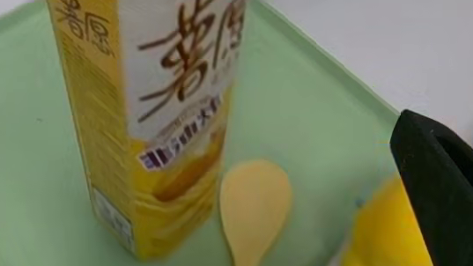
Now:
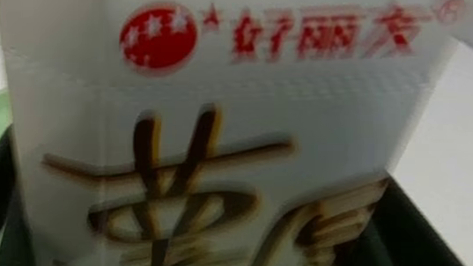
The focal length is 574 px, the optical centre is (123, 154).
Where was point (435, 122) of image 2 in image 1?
out of view
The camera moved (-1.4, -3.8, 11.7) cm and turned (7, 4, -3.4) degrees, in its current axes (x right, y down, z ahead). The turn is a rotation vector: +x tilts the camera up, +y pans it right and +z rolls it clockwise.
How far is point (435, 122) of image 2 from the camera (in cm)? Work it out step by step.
Match in image 1: out of view, so can't triangulate
Estimated depth ≈ 34.0 cm
